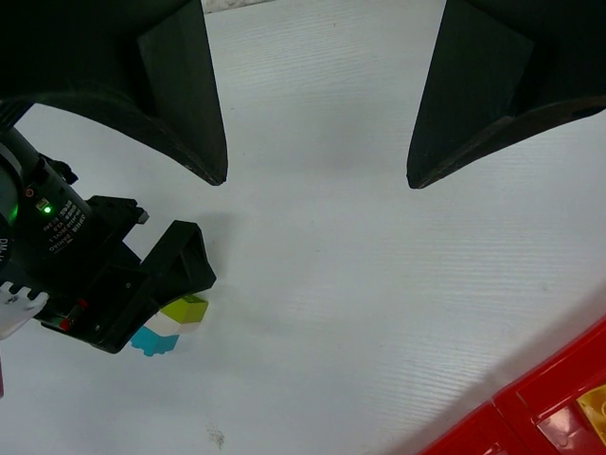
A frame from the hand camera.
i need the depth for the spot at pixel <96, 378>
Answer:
0.379 metres, roughly.
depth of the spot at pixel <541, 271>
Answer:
About 0.273 metres from the camera.
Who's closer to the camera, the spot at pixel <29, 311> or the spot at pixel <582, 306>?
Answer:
Should be the spot at pixel <29, 311>.
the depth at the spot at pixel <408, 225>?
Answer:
Looks like 0.309 metres.
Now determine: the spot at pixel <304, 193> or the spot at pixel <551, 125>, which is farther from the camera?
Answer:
Looks like the spot at pixel <304, 193>.
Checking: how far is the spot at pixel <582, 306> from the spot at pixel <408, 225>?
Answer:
Roughly 0.135 metres.
